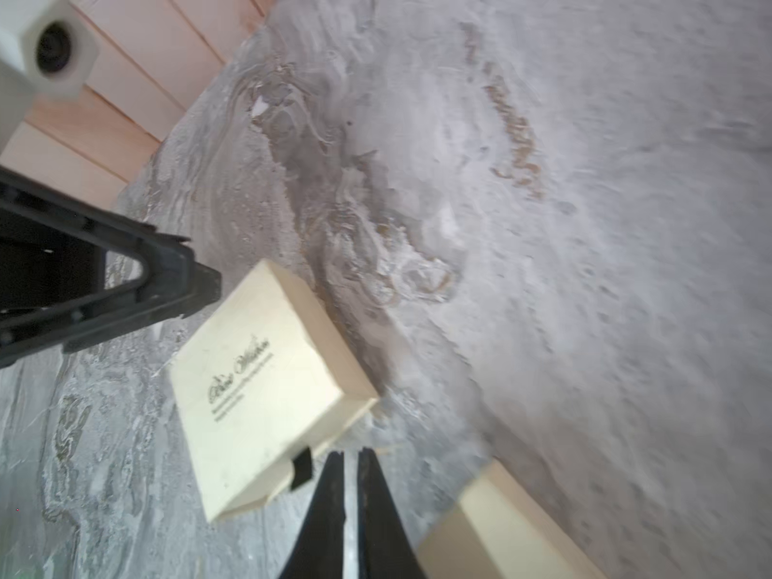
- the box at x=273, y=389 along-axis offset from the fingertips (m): 0.04
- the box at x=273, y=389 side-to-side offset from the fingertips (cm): left by 3
